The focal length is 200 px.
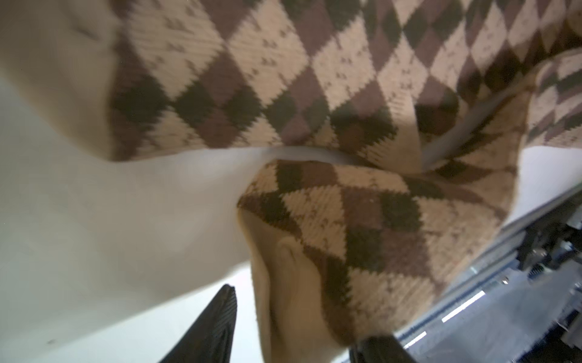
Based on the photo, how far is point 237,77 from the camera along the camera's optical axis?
0.07 metres

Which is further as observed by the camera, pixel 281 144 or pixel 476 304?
pixel 476 304

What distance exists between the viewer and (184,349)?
6.0cm

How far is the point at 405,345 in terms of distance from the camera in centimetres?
21.8

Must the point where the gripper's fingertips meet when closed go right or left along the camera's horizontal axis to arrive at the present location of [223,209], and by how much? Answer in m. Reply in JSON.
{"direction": "left", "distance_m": 0.030}

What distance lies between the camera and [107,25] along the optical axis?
0.06m

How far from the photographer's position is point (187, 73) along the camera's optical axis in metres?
0.07

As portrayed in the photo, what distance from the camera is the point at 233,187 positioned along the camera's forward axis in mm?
91

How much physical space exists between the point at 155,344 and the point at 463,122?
0.688ft

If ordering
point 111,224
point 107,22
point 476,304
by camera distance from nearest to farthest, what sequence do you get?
point 107,22
point 111,224
point 476,304

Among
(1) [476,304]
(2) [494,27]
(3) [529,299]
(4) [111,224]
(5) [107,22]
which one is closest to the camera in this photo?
(5) [107,22]

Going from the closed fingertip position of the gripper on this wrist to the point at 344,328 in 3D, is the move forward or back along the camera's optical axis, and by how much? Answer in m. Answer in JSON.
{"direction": "back", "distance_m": 0.037}

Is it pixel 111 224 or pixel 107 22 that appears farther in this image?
pixel 111 224

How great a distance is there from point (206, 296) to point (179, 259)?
2.8 cm

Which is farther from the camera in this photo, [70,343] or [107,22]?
[70,343]

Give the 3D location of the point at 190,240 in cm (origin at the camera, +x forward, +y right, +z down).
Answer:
(9.3, -4.5, 2.6)

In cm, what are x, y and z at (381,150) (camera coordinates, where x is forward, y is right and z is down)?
(9.8, 4.4, -1.3)

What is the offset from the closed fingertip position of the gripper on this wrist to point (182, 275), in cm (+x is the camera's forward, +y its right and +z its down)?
(0.2, -5.2, -0.8)

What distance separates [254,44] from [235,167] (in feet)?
0.14

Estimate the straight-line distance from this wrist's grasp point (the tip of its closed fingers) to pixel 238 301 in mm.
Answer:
39

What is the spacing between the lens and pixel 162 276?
9.4 cm

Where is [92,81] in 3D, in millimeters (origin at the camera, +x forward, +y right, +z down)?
(60, -59, -27)

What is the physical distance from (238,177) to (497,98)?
162 mm

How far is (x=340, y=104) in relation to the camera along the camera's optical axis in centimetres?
8.6

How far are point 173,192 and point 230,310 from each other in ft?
0.17

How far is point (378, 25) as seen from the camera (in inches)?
3.19

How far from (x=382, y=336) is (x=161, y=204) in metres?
0.09
